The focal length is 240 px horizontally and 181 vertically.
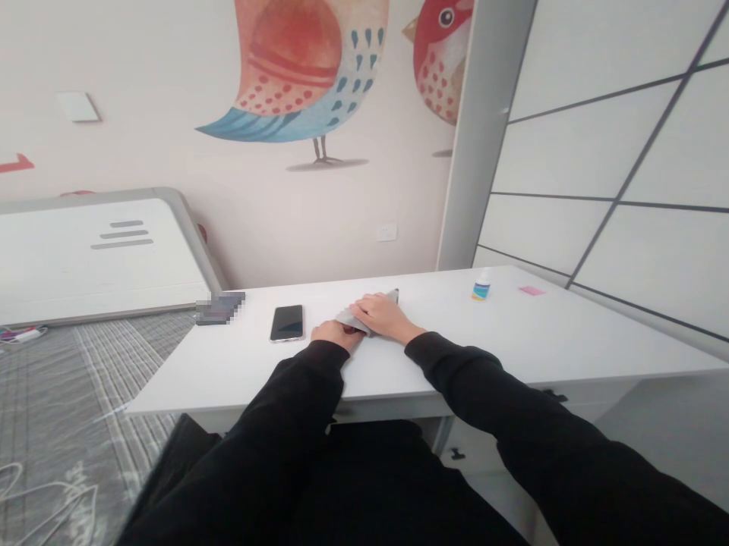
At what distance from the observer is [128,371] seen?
56.7 centimetres

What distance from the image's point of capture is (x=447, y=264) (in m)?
1.144

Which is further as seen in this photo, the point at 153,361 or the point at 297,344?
the point at 153,361

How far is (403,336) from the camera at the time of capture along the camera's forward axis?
0.440 metres

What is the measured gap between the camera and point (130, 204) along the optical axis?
2.191 ft

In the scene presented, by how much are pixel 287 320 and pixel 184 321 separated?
1.965 feet

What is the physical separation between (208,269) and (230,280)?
0.585 ft

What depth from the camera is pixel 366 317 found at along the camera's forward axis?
0.443 m

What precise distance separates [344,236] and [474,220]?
0.497m

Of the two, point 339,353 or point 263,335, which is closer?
point 339,353

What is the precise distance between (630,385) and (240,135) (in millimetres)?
1239

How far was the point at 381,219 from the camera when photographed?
1.057 m

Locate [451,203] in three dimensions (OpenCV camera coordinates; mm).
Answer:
(326, -356, 1011)

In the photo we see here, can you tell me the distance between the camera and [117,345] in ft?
2.203

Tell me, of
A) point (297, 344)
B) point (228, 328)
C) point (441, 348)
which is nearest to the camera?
point (441, 348)

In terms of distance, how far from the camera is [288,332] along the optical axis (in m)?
0.490

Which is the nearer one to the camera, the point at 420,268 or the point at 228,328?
the point at 228,328

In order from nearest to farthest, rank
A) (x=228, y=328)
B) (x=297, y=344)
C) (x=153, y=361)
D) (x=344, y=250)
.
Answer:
(x=297, y=344)
(x=228, y=328)
(x=153, y=361)
(x=344, y=250)

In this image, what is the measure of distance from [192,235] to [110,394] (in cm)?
64.2

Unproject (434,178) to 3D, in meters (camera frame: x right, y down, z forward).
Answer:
(0.268, -0.494, 1.028)

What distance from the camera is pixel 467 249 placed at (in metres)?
1.046

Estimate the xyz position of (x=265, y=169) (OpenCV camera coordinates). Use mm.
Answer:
(-360, -500, 838)

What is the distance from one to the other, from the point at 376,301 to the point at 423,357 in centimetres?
14.5
